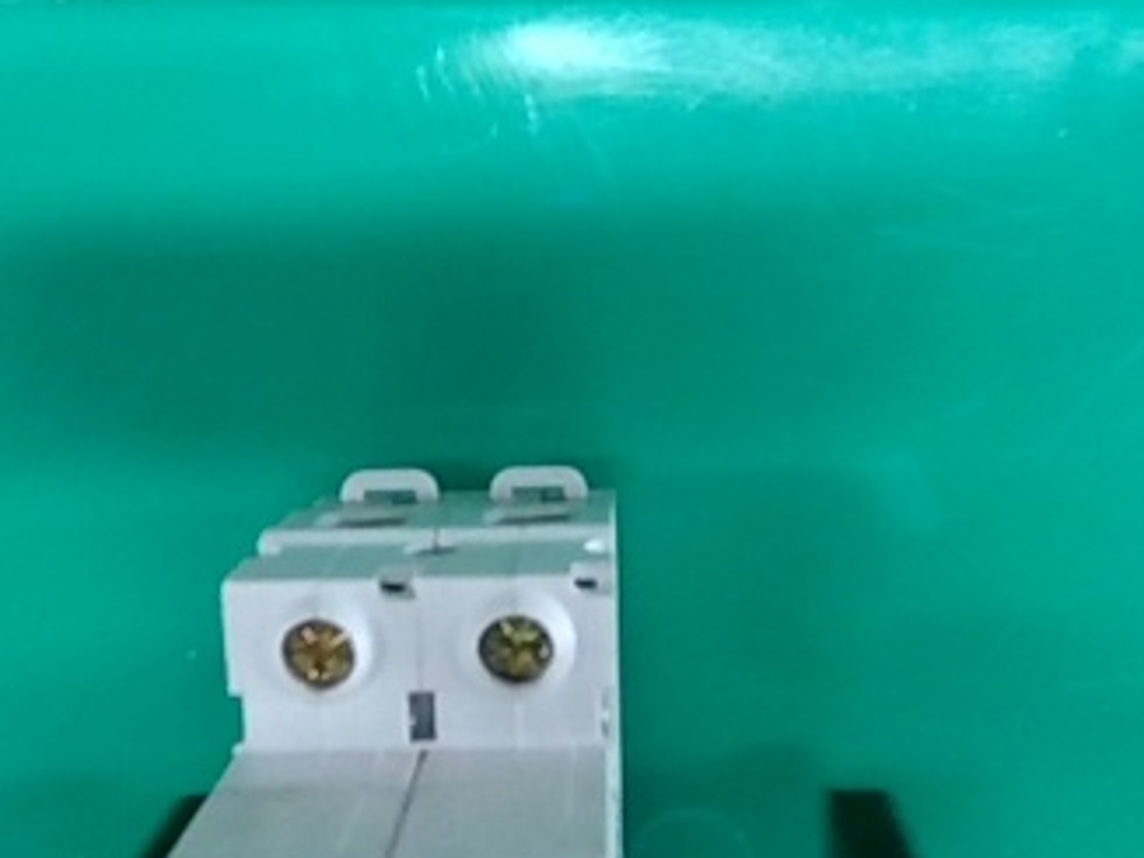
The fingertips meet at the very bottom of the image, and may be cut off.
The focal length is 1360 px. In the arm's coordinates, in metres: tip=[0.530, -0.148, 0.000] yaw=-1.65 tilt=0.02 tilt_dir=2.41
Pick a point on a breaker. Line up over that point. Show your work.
Breaker: at (414, 768)
Where the gripper would land: (538, 821)
Error right in the picture ≈ -0.008 m
Error up in the picture ≈ 0.027 m
Picture right, in the arm's axes = (cos(yaw), sin(yaw)) = (cos(-1.65), sin(-1.65)) = (-0.079, -0.997)
Picture up, in the arm's axes = (-sin(yaw), cos(yaw)) = (0.997, -0.079)
Move = error right × picture right + error up × picture up = -0.008 × (-0.079, -0.997) + 0.027 × (0.997, -0.079) = (0.028, 0.006) m
Goal = tip + move = (0.530, -0.148) + (0.028, 0.006) = (0.558, -0.142) m
Distance to move = √(0.028² + 0.006²) = 0.029 m
Lined up to begin with (within 0.02 m)? 0.029 ≥ 0.02, so no
